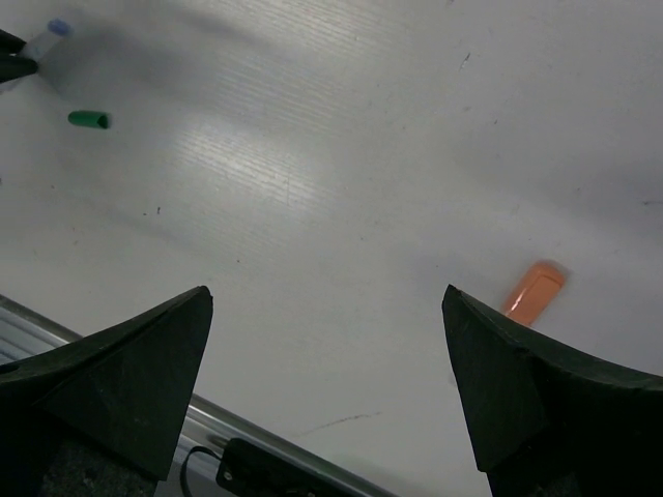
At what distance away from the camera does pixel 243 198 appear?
32.8cm

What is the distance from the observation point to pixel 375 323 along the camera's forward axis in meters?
0.334

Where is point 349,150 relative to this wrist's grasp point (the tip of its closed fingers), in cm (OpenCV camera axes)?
(1.2, -8.7, 14.4)

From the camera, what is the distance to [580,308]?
11.29 inches

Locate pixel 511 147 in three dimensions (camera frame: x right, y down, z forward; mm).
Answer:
(112, -64, 265)

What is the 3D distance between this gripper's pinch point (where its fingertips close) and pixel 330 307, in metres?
0.194

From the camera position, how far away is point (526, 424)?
0.274 ft

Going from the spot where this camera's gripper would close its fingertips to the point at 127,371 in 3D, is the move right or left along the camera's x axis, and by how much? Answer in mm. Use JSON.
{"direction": "left", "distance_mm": 44}

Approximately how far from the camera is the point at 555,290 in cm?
27.3

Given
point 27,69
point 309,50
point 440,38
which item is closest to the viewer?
point 440,38

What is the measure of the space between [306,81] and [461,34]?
10.6cm

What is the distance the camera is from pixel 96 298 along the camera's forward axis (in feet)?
1.346

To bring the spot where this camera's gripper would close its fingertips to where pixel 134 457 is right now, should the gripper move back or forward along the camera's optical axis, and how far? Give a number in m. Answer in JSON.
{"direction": "back", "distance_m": 0.053}

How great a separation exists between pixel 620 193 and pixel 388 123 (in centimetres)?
15.5

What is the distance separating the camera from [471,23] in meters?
0.247

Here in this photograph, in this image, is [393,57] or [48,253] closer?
[393,57]

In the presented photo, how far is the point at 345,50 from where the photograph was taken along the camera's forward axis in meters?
0.271

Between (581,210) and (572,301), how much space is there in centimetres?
6.6

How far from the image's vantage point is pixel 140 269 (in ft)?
1.254

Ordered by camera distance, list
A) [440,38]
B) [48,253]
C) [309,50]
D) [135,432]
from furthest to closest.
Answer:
[48,253], [309,50], [440,38], [135,432]

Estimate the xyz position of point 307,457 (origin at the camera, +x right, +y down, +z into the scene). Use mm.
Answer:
(-32, 210, 405)

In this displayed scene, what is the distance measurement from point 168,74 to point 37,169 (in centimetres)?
17.4

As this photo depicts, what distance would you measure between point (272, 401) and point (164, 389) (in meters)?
0.303

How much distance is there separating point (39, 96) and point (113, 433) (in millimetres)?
373

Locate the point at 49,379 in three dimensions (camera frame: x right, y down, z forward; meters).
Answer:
(-0.050, 0.023, 0.070)

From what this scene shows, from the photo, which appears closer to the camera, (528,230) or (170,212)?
(528,230)

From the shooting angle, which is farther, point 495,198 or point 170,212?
point 170,212
